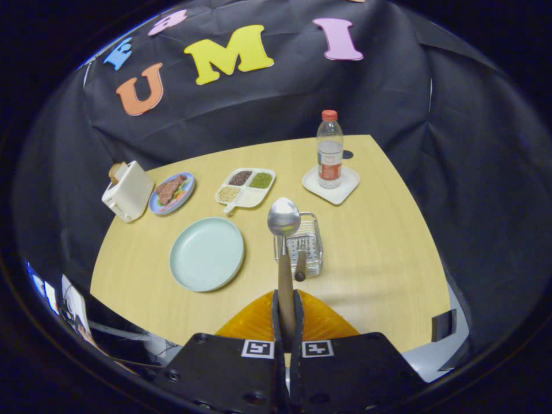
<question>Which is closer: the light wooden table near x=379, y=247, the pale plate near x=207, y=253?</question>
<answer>light wooden table</answer>
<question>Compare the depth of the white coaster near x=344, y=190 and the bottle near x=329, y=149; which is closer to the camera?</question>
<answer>bottle</answer>
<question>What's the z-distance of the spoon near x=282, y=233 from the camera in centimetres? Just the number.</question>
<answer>20.2</answer>
